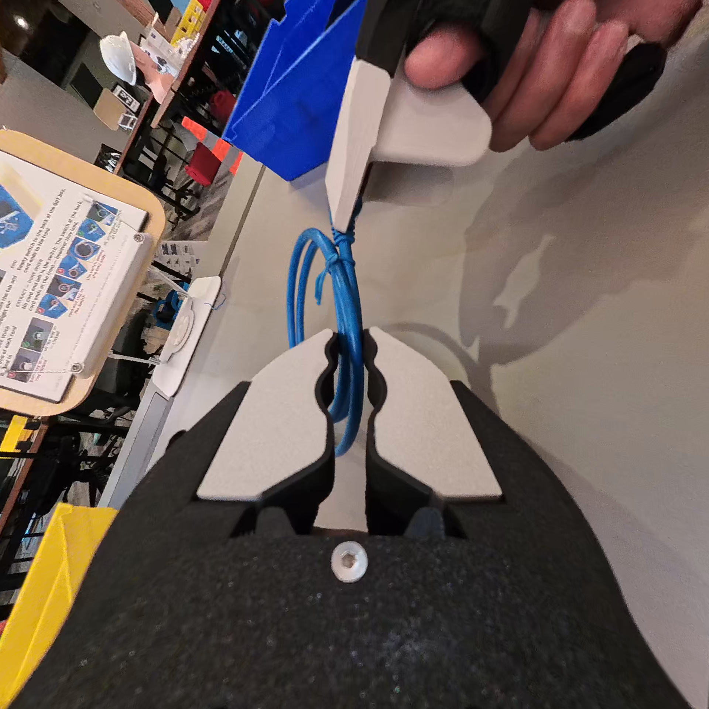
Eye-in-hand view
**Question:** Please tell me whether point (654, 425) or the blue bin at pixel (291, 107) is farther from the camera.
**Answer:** The blue bin at pixel (291, 107).

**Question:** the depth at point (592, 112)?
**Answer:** 14.1 centimeters.

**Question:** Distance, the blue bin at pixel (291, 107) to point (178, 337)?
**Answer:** 41.1 centimeters.

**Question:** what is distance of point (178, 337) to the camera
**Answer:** 54.5 centimeters.

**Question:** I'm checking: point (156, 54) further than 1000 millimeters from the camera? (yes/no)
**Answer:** Yes.

